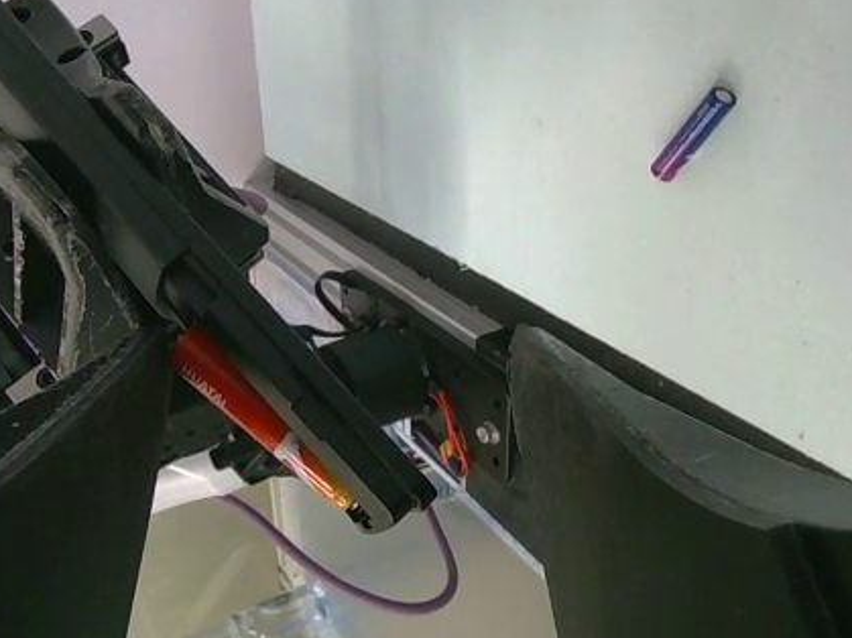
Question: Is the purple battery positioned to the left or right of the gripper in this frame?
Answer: Right

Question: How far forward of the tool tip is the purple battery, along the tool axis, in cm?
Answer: ~14.1 centimetres

